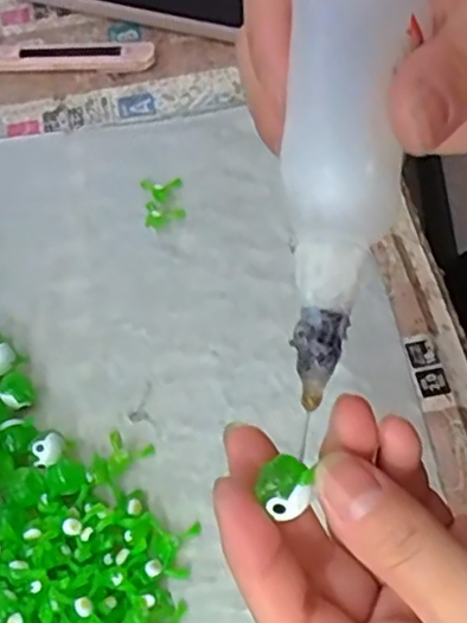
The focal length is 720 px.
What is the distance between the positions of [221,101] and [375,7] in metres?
0.251

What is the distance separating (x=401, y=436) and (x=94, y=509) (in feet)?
0.479

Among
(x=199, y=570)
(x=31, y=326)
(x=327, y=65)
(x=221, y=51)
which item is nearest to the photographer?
(x=327, y=65)

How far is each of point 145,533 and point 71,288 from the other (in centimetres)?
12.9

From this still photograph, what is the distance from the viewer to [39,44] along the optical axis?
0.447 m

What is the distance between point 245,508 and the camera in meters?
0.167

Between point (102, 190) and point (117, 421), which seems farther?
point (102, 190)

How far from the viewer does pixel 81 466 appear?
29.0cm

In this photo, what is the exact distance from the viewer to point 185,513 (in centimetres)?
28.7

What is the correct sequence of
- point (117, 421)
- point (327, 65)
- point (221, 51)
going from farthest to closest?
point (221, 51) > point (117, 421) > point (327, 65)

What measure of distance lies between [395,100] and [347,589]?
12.0 cm

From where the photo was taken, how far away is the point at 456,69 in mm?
163

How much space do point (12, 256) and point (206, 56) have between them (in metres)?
0.169

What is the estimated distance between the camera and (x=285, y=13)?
6.85 inches

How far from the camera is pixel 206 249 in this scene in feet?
1.166

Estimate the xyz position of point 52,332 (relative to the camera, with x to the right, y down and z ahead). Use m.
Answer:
(-0.083, 0.010, 0.339)

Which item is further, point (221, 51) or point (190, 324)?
point (221, 51)

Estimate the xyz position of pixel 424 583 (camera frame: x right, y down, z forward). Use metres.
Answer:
(0.043, 0.061, 0.157)

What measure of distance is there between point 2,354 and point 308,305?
19.3 centimetres

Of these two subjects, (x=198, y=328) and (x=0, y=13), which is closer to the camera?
(x=198, y=328)

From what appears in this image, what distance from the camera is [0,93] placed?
16.85 inches

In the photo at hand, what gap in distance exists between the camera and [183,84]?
1.372ft

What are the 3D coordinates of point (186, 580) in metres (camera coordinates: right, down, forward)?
(-0.018, 0.102, 0.272)
